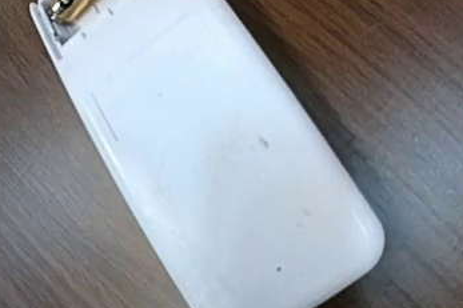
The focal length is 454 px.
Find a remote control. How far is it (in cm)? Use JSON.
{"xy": [213, 155], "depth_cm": 11.3}
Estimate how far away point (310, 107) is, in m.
0.127
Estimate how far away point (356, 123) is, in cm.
12.4
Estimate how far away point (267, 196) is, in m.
0.110
